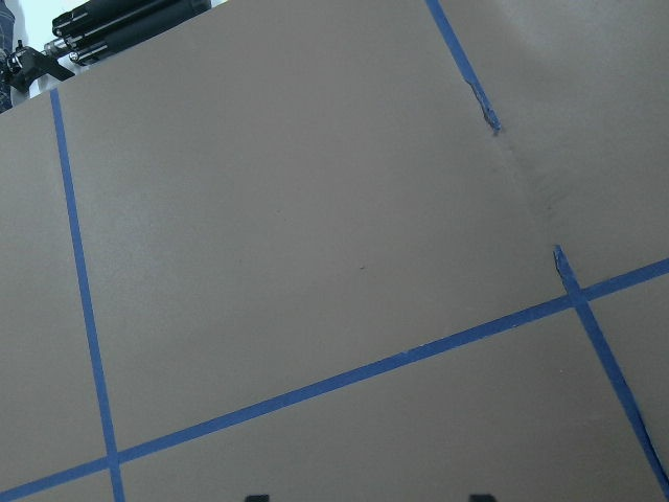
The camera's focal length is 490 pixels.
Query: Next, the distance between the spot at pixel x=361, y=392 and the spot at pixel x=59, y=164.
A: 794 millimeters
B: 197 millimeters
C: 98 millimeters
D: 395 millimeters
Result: D: 395 millimeters
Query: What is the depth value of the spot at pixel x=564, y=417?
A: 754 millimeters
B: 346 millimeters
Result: B: 346 millimeters
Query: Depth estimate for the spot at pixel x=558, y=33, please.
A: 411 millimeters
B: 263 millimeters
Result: A: 411 millimeters
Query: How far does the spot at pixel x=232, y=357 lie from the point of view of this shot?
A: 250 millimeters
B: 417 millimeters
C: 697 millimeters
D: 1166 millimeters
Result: B: 417 millimeters
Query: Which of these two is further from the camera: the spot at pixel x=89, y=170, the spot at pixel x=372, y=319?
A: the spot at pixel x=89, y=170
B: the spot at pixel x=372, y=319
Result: A: the spot at pixel x=89, y=170
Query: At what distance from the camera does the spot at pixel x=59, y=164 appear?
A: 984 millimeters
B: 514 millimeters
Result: B: 514 millimeters
